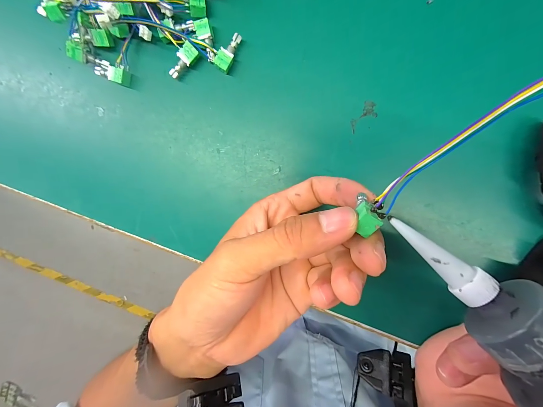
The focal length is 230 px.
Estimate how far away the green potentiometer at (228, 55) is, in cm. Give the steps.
Opposite edges: (237, 32), (219, 69)
Real span: about 3.1 cm
Span in the image = sqrt((237 - 219)^2 + (69 - 32)^2) = 41 px
Distance from the camera = focal length * real span / span in the image = 230 * 3.1 / 41 = 17.4 cm
